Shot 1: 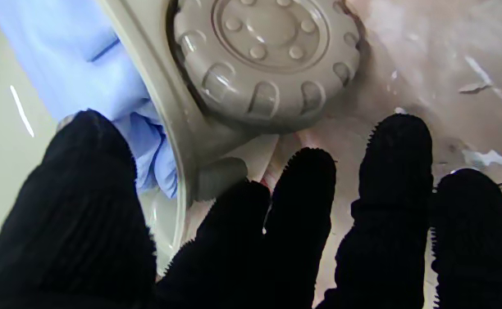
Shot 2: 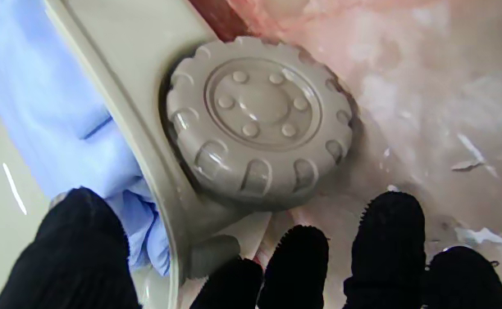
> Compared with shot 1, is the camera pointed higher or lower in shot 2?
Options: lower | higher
higher
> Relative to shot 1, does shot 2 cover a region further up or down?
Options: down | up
up
